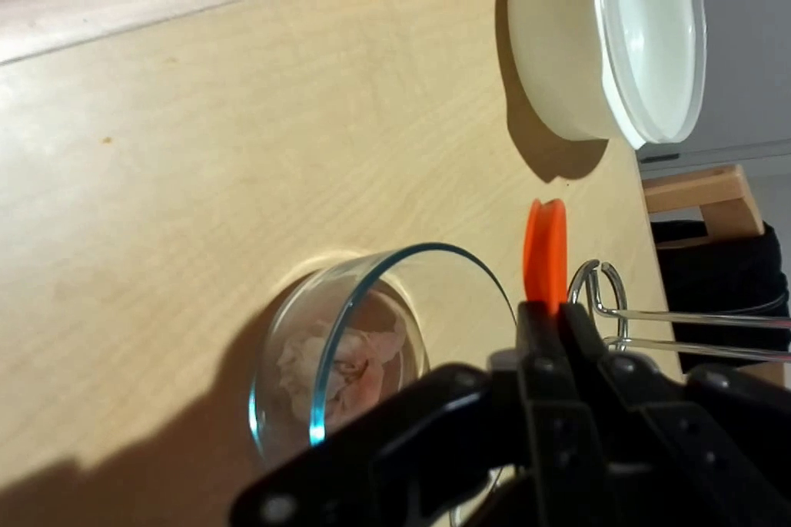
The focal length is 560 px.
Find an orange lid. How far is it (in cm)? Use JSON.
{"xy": [543, 267], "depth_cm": 16.7}
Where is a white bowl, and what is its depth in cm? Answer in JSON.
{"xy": [608, 52], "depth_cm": 40.5}
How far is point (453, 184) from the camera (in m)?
0.403
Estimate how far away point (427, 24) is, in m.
0.381
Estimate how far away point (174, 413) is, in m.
0.253
